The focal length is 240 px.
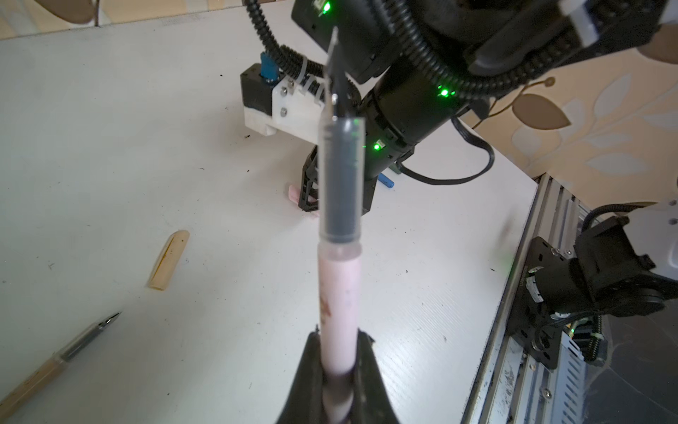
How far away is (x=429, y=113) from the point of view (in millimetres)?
159

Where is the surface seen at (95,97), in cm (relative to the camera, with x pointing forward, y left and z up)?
(30.8, 31.8, 13.9)

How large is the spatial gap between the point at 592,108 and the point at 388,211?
46.0 cm

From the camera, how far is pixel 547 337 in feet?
1.043

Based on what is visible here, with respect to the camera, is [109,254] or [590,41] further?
[109,254]

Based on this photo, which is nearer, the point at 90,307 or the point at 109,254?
the point at 90,307

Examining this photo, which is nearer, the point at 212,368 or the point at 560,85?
the point at 212,368

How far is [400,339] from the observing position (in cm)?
27.6

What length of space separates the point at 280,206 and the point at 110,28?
0.390 metres

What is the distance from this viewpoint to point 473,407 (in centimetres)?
26.4

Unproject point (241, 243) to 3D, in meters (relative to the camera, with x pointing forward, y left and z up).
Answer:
(0.274, 0.113, -0.035)

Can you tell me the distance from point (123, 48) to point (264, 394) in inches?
19.19

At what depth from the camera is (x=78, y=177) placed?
0.842 feet

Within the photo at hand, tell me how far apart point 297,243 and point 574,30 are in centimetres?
26.9

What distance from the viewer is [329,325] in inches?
2.58

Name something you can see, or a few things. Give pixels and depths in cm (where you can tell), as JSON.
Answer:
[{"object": "whitish-pink pen", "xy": [339, 293]}, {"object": "tan pen", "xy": [62, 356], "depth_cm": 18.8}, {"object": "tan cap", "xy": [168, 260], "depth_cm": 23.6}]

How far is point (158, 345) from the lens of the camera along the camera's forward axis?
211mm

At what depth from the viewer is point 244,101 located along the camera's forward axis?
20.8cm
